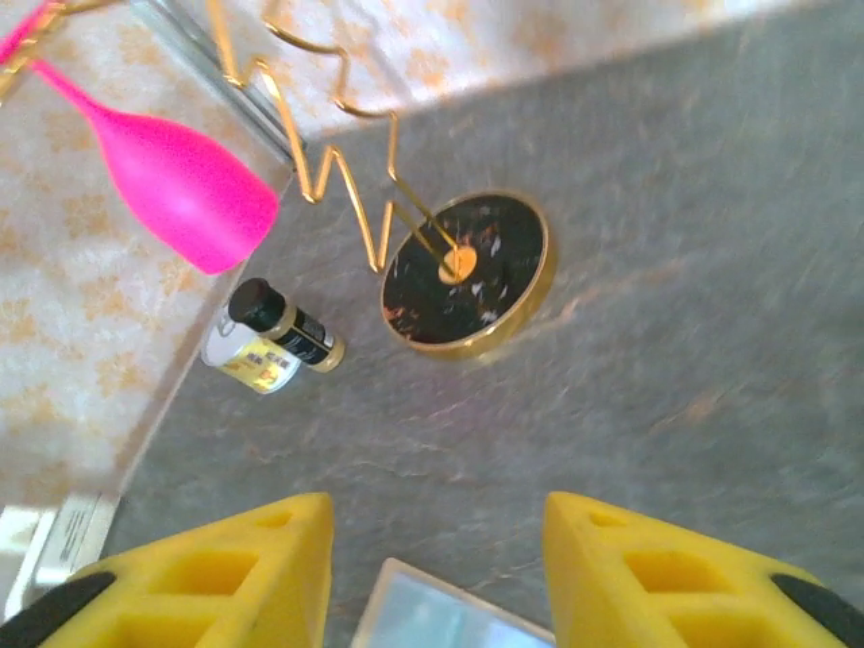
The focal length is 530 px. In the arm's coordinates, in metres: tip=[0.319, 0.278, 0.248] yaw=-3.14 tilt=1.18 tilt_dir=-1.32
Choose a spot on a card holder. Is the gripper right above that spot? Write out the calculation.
Card holder: at (446, 624)
Spot straight below the gripper: (683, 647)
Offset right in the picture: about -0.128 m
Offset up in the picture: about 0.018 m
Picture right, in the arm's axes = (cos(yaw), sin(yaw)) = (cos(-3.14), sin(-3.14)) = (-1.000, -0.002)
Picture up, in the arm's axes = (-sin(yaw), cos(yaw)) = (0.002, -1.000)
Move = offset right * picture right + offset up * picture up = -0.128 * (-1.000, -0.002) + 0.018 * (0.002, -1.000) = (0.128, -0.018) m
New position = tip + move = (0.319, 0.278) + (0.128, -0.018) = (0.447, 0.260) m
Distance to move = sqrt(0.128^2 + (-0.018)^2) = 0.129 m
Lined up (within 0.02 m)? 0.129 >= 0.02, so no
